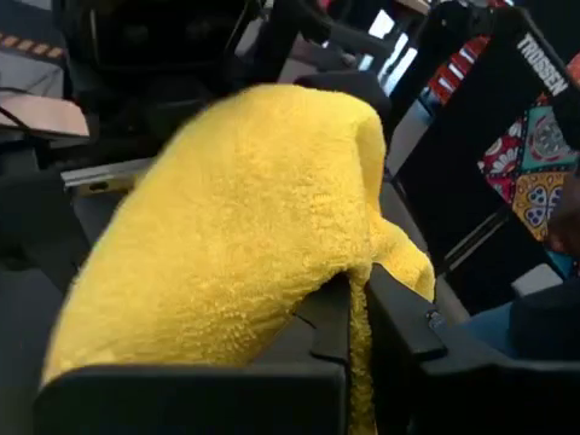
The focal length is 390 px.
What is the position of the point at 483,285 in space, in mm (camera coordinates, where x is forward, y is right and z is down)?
(1872, 963, 339)

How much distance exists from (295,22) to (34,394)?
1.645 ft

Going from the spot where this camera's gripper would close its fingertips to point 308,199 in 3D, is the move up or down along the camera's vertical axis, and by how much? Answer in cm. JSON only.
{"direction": "up", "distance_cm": 2.5}

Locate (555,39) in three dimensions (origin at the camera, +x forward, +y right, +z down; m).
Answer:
(1.627, 1.158, -0.778)

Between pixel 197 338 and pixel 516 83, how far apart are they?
213.9 cm

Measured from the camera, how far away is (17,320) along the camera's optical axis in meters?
0.427

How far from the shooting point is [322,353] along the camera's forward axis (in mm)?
61

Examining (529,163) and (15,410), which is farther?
(529,163)

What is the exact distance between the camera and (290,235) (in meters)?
0.095

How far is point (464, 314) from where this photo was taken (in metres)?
1.960

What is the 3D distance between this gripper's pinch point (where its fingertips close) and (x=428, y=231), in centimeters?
229.5

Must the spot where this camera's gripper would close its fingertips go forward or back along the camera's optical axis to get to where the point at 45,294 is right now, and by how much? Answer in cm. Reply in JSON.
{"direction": "forward", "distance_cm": 34.8}

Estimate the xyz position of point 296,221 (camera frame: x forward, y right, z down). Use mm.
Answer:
(96, 2, 1)

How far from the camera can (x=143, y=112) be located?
0.152 m

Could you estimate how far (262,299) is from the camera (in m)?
0.091

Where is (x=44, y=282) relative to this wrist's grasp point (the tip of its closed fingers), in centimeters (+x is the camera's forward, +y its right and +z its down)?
(35.7, -30.0, 5.5)

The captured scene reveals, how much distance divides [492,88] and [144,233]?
7.244 feet

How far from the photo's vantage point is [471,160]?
6.598 ft

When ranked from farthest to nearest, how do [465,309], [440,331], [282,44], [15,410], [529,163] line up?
[465,309] → [529,163] → [282,44] → [15,410] → [440,331]

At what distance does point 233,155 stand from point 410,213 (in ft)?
8.015

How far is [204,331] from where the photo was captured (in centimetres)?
9.2

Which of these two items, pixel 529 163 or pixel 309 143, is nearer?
pixel 309 143

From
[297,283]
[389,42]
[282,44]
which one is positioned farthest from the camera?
[389,42]

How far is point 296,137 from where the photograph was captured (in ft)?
0.338

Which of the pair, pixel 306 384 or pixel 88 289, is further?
pixel 88 289

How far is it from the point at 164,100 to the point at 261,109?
57mm

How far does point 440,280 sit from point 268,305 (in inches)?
86.06
